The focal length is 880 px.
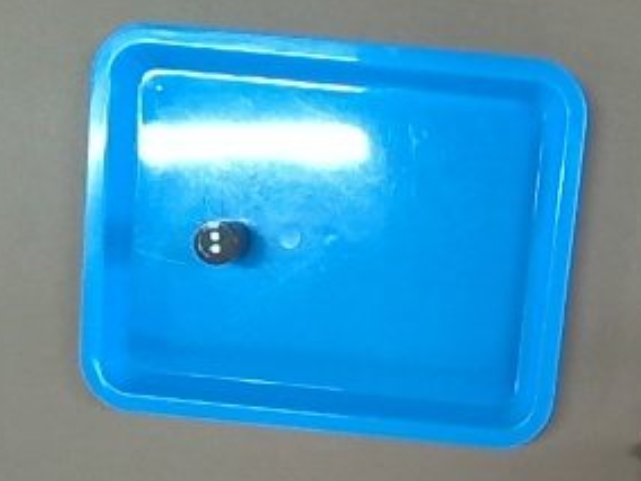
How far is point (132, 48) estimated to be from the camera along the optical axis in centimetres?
62.3

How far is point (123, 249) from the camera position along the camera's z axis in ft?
2.120

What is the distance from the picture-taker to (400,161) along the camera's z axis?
62.4 centimetres

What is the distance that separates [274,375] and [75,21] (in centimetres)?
28.3

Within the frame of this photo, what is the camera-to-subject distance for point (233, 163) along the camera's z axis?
641 mm

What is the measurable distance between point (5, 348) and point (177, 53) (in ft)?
0.822

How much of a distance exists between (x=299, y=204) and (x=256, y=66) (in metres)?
0.097

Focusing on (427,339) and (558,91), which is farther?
(427,339)

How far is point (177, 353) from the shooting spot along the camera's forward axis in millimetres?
653

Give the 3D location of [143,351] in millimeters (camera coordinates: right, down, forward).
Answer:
(-129, 82, 657)

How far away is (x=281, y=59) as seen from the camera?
60.9 cm

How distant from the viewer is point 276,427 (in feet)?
2.109

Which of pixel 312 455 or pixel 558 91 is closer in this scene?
pixel 558 91

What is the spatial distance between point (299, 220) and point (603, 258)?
0.218 metres

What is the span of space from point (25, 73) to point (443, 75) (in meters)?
0.294

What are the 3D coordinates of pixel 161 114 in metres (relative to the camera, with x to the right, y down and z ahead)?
(-0.109, -0.086, 0.647)

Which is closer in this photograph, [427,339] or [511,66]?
[511,66]

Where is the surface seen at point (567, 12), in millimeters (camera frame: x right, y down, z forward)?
(170, -156, 606)

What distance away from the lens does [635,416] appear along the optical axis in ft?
1.986

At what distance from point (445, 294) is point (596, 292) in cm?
10.8

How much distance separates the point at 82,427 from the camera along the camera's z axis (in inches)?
26.12
